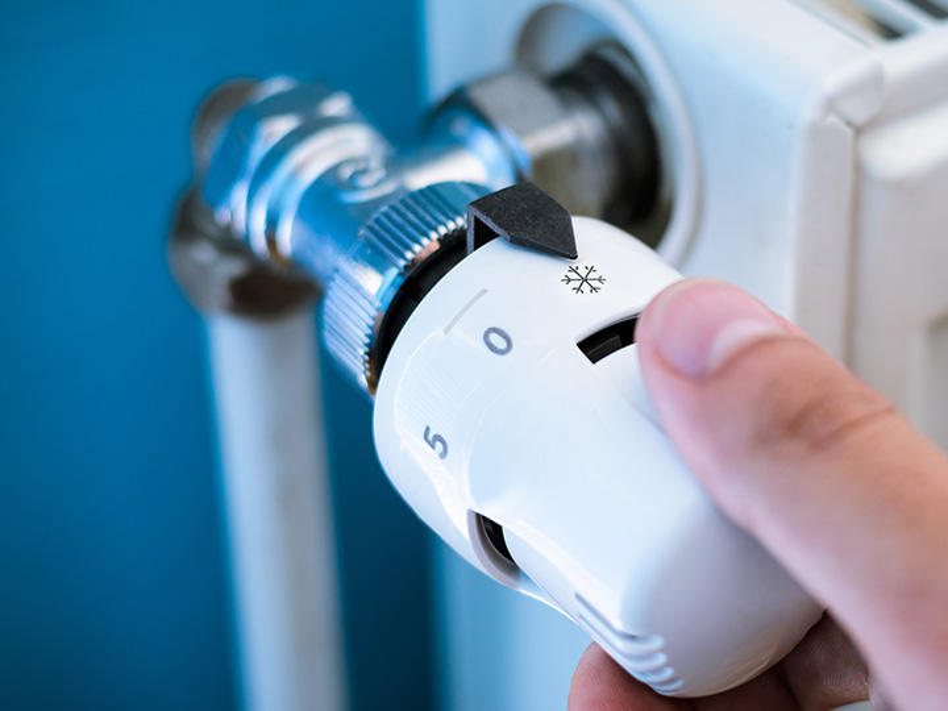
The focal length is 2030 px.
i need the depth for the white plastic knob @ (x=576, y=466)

I'd estimate 26.5 cm.

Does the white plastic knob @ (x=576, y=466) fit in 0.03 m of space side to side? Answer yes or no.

No

